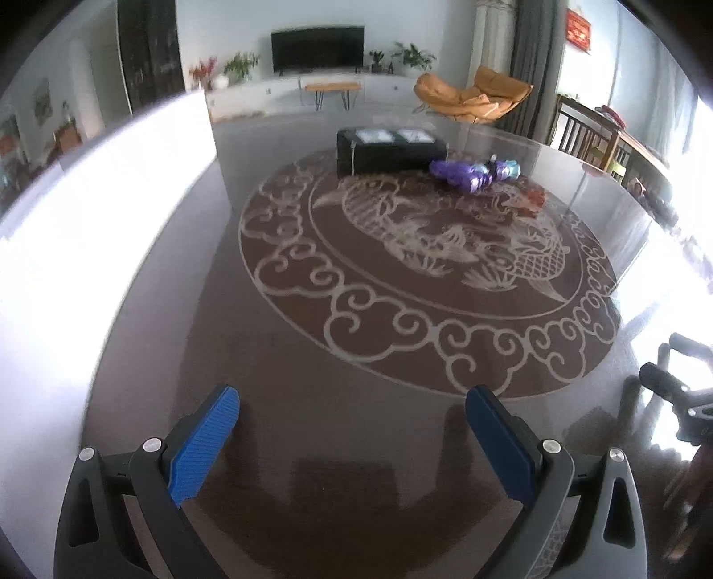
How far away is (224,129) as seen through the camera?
0.352 metres

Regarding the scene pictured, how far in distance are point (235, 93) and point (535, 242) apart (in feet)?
9.159

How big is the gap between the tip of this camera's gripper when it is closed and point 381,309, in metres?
0.038

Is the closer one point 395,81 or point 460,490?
point 460,490

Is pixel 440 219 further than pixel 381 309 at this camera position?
Yes

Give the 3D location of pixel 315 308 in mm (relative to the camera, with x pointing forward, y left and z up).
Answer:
(134, 17, 0)

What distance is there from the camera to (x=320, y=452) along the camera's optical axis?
0.094 metres

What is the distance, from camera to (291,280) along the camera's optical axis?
0.145m

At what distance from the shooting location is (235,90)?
1.769m

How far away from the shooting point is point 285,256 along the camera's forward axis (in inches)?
6.14

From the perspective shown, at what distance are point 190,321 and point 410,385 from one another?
4.45 inches

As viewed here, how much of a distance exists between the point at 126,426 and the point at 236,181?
21.8 centimetres

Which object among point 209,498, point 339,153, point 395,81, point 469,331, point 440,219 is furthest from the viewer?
point 395,81

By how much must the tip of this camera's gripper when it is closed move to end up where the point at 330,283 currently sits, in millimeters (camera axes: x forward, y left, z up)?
(13, 10, 48)

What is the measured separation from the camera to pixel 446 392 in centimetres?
10.9

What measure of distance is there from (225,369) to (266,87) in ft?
8.856

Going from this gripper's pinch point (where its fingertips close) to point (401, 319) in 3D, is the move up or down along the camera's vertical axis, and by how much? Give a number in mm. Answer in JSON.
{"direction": "up", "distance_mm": 30}

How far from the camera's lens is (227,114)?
1951 mm

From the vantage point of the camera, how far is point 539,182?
27.6 centimetres

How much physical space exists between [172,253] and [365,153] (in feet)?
0.596

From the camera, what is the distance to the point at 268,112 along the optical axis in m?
1.978

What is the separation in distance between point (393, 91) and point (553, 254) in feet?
8.223

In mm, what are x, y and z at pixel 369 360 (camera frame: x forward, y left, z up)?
(118, -8, -22)

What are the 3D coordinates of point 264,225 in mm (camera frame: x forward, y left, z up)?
(176, 59, 57)

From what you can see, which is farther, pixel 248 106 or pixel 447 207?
pixel 248 106

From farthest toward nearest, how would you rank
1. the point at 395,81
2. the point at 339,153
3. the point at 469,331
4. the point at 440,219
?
the point at 395,81, the point at 339,153, the point at 440,219, the point at 469,331

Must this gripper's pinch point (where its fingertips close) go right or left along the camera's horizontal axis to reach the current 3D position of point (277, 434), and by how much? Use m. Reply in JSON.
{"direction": "left", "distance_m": 0.028}
